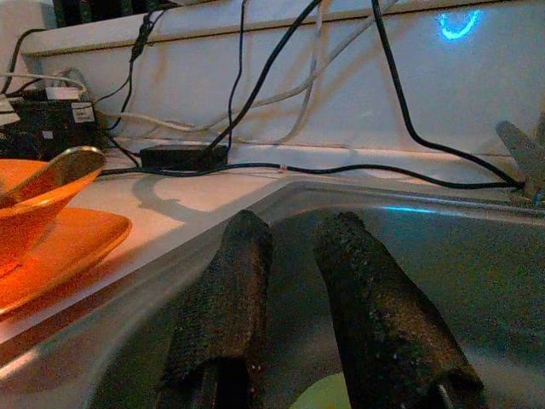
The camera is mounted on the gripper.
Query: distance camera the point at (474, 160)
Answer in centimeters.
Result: 35.4 centimeters
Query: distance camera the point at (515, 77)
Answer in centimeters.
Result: 34.4 centimeters
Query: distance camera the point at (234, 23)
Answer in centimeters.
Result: 45.7 centimeters
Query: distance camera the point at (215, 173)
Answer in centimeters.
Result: 49.1 centimeters
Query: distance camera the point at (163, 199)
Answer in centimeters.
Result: 38.7 centimeters
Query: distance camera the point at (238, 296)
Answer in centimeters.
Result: 6.5 centimeters
